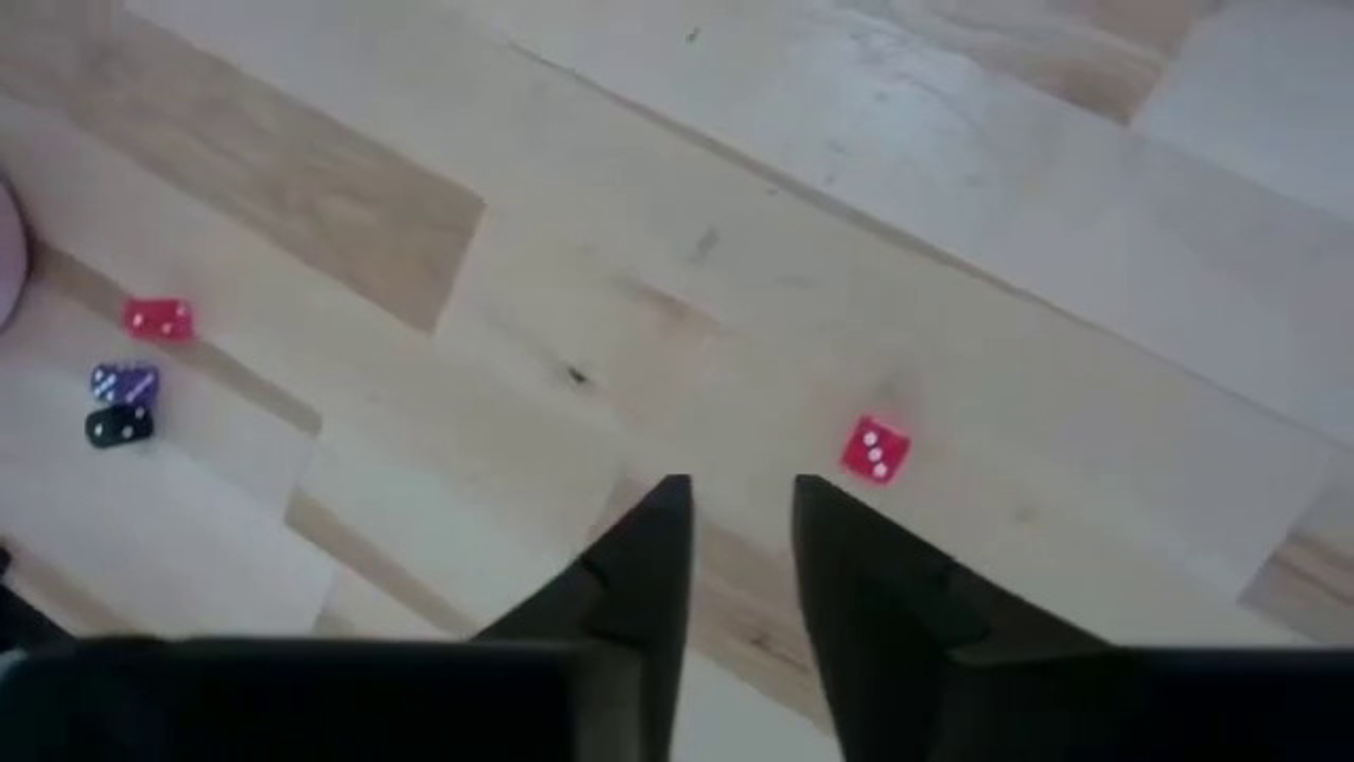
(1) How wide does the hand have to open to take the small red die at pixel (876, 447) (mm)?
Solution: 14
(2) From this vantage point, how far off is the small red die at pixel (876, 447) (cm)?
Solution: 17.3
